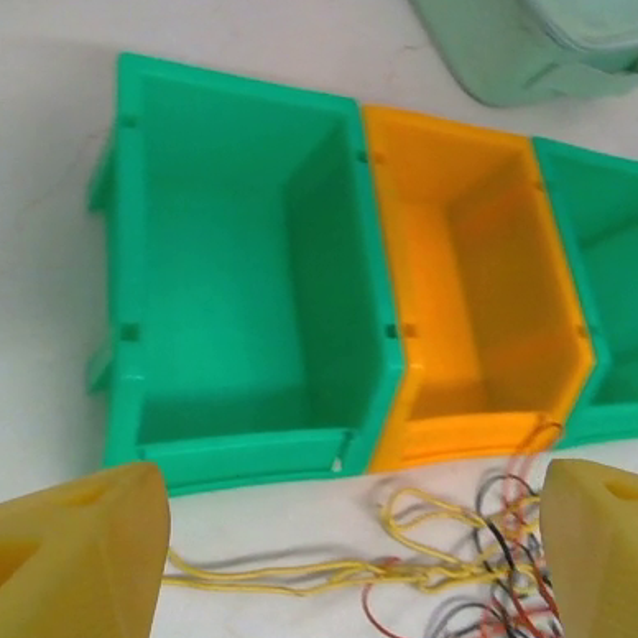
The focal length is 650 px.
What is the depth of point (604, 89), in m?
0.545
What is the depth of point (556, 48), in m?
0.455
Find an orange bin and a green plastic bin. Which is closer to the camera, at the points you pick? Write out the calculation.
Orange bin: at (494, 332), depth ~ 39.1 cm
Green plastic bin: at (249, 362), depth ~ 32.8 cm
Compare the depths: 32.8 < 39.1
Answer: green plastic bin
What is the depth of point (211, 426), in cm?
30.7
